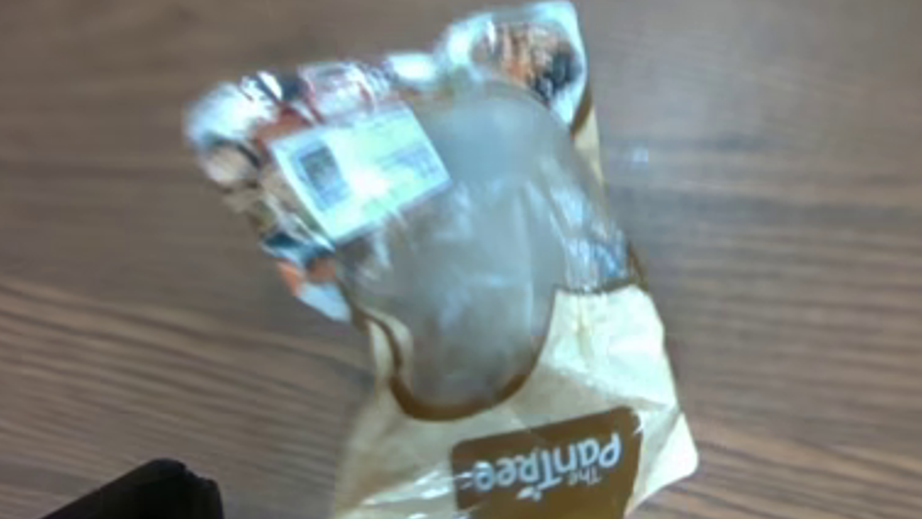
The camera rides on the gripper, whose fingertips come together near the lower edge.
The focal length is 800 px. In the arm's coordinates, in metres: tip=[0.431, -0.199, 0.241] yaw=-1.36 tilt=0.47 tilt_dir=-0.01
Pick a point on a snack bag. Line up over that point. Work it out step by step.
Snack bag: pixel (448, 317)
Going straight down, the gripper lands at: (510, 321)
Offset right in the picture ≈ -0.022 m
Offset up in the picture ≈ 0.001 m
Picture right, in the arm's axes = (cos(yaw), sin(yaw)) = (cos(-1.36), sin(-1.36)) = (0.209, -0.978)
Picture up, in the arm's axes = (-sin(yaw), cos(yaw)) = (0.978, 0.209)
Move = offset right × picture right + offset up × picture up = -0.022 × (0.209, -0.978) + 0.001 × (0.978, 0.209) = (-0.004, 0.022) m
Target = tip + move = (0.431, -0.199) + (-0.004, 0.022) = (0.427, -0.177) m
Length of the move = √((-0.004)² + 0.022²) = 0.022 m
Lined up to begin with (within 0.02 m)? 0.022 ≥ 0.02, so no
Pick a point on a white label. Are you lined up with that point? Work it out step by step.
White label: pixel (355, 157)
Going straight down, the gripper lands at: (510, 321)
Offset right in the picture ≈ -0.054 m
Offset up in the picture ≈ 0.058 m
Picture right, in the arm's axes = (cos(yaw), sin(yaw)) = (cos(-1.36), sin(-1.36)) = (0.209, -0.978)
Picture up, in the arm's axes = (-sin(yaw), cos(yaw)) = (0.978, 0.209)
Move = offset right × picture right + offset up × picture up = -0.054 × (0.209, -0.978) + 0.058 × (0.978, 0.209) = (0.045, 0.065) m
Target = tip + move = (0.431, -0.199) + (0.045, 0.065) = (0.476, -0.134) m
Length of the move = √(0.045² + 0.065²) = 0.079 m
Lined up (within 0.02 m)? 0.079 ≥ 0.02, so no
